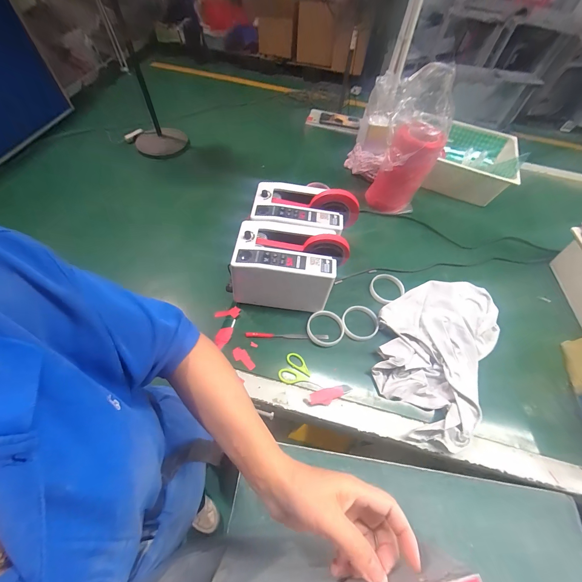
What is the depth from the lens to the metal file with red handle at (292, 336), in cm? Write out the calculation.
Edge pixels: (244, 335), (329, 337)
Actual size across the view ≈ 18.6 cm
Size in pixels = √((329 − 244)² + (337 − 335)²) = 85 px
Focal length ≈ 270 px
Depth = focal length × actual size ÷ size in pixels = 270 × 18.6 ÷ 85 = 59.1 cm
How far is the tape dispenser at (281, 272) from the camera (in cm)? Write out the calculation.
Edge pixels: (235, 245), (347, 259)
Actual size across the view ≈ 25.2 cm
Size in pixels = √((347 − 235)² + (259 − 245)²) = 113 px
Depth = focal length × actual size ÷ size in pixels = 270 × 25.2 ÷ 113 = 60.2 cm
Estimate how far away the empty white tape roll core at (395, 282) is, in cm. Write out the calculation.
Edge pixels: (371, 296), (399, 279)
Actual size across the view ≈ 8.3 cm
Size in pixels = √((399 − 371)² + (296 − 279)²) = 33 px
Depth = focal length × actual size ÷ size in pixels = 270 × 8.3 ÷ 33 = 67.9 cm
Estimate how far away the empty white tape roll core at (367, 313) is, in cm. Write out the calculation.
Edge pixels: (342, 321), (378, 321)
Actual size across the view ≈ 8.5 cm
Size in pixels = 378 − 342 = 36 px
Depth = focal length × actual size ÷ size in pixels = 270 × 8.5 ÷ 36 = 63.8 cm
